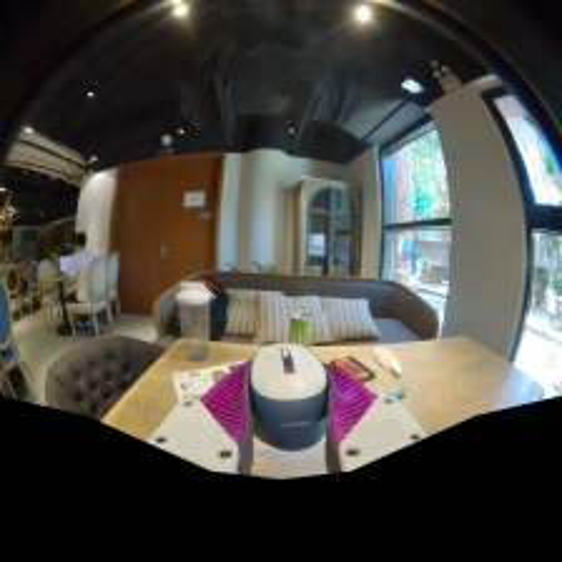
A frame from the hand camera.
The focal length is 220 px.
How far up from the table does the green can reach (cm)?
15.3 cm.

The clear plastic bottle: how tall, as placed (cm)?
21.1 cm.

